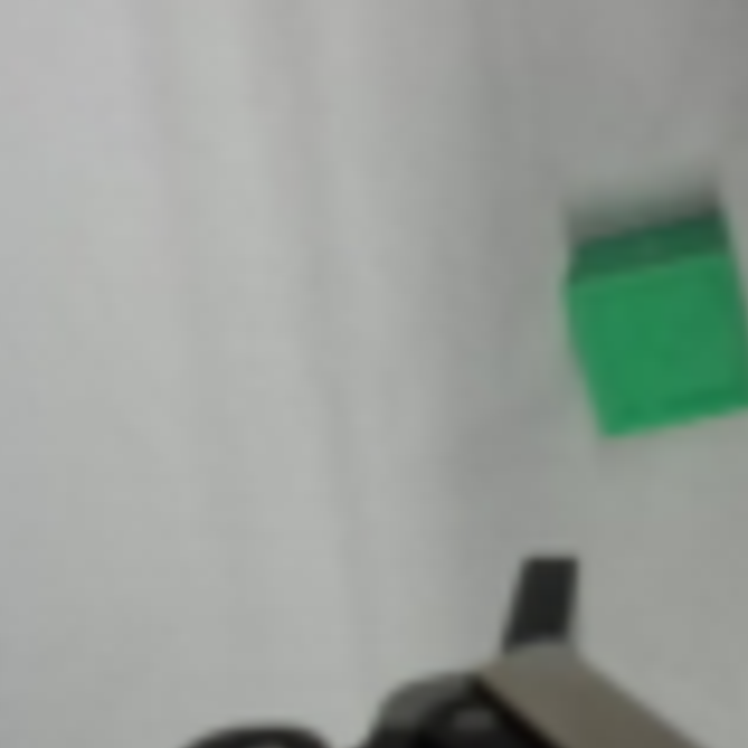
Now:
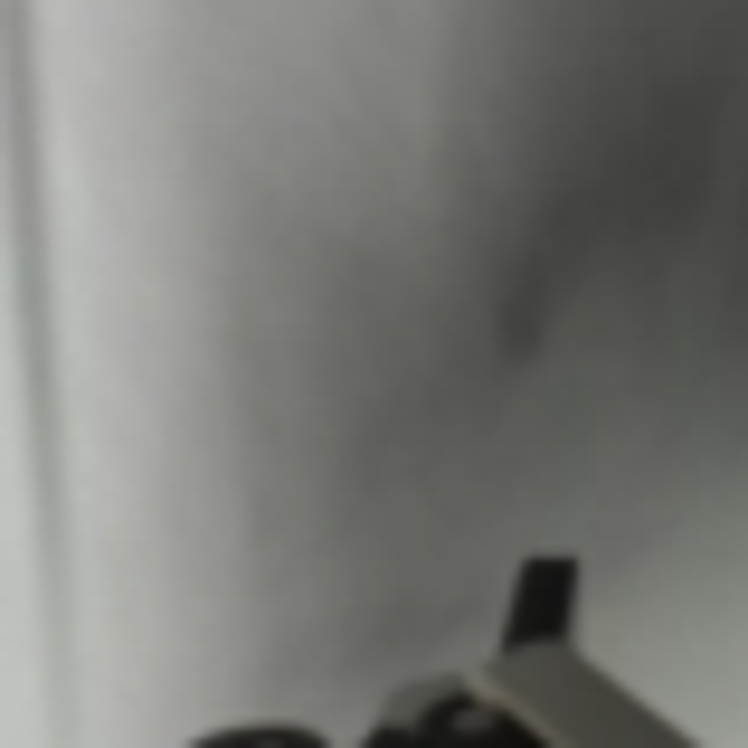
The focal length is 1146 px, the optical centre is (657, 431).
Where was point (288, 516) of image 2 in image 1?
[472, 347]
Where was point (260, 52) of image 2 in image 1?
[444, 117]
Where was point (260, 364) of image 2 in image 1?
[454, 270]
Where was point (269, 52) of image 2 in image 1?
[449, 116]
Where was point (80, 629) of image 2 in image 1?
[374, 410]
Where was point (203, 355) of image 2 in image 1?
[426, 267]
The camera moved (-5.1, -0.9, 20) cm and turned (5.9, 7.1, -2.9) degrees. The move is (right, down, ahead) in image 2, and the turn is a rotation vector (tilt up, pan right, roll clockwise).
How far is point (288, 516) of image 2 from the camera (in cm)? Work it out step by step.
In image 1: (472, 347)
Lens distortion: small
With the camera's turn undone = (472, 347) rotated by (-5.9, -7.1, 2.9) degrees = (325, 451)
Shift in y = 451 - 516 = -65 px
Pixels from centre = 451 - 431 = 20 px
Depth = (focal length * move down - pixels from centre * move ahead) / shift = (1146 * (-0.9) - 20 * 20) / (-65) = (-1031.4 - 400) / (-65) = -1431.4 / (-65) = 22.0 cm
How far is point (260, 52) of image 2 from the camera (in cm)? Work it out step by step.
In image 1: (444, 117)
Lens distortion: small
With the camera's turn undone = (444, 117) rotated by (-5.9, -7.1, 2.9) degrees = (313, 219)
Shift in y = 219 - 52 = 167 px
Pixels from centre = 219 - 431 = -212 px
Depth = (focal length * move down - pixels from centre * move ahead) / shift = (1146 * (-0.9) - (-212) * 20) / 167 = (-1031.4 - (-4240)) / 167 = 3208.6 / 167 = 19.2 cm
